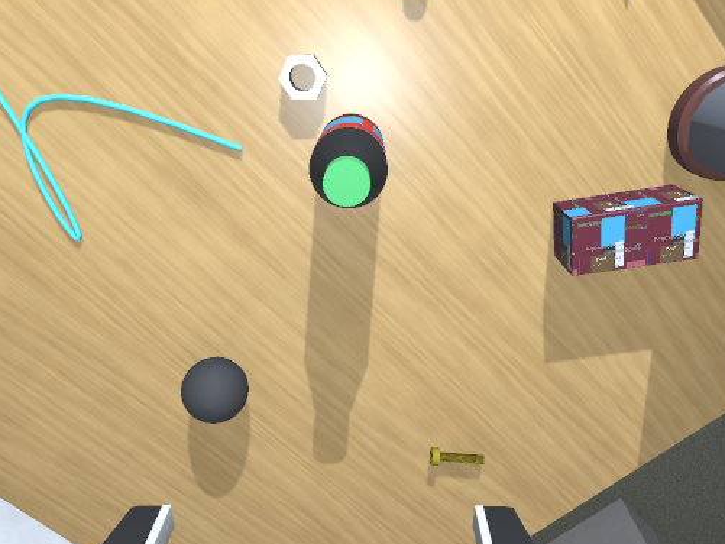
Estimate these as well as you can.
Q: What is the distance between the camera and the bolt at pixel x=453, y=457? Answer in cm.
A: It's 58.6 cm away.
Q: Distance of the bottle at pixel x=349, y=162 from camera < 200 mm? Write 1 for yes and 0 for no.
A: 0
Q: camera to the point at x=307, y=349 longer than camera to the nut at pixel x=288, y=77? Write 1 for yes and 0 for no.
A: 1
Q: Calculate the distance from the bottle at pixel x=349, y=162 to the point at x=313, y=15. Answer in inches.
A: Close to 6.3 in.
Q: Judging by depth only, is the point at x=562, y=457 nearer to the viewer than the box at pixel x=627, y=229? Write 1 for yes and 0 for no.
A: 0
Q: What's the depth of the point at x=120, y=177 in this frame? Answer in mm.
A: Approximately 491 mm.
